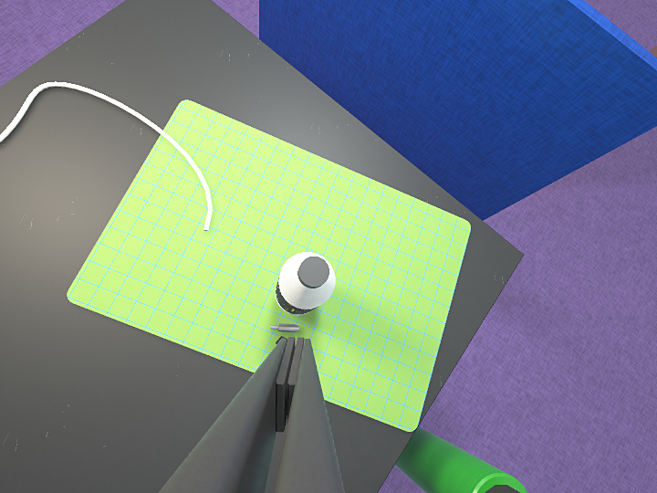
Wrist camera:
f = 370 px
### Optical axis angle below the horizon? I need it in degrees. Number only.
73

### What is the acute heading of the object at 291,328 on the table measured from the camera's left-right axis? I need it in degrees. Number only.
3

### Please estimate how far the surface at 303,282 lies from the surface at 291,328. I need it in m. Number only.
0.16

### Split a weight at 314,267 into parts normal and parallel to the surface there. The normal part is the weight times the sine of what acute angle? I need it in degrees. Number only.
90

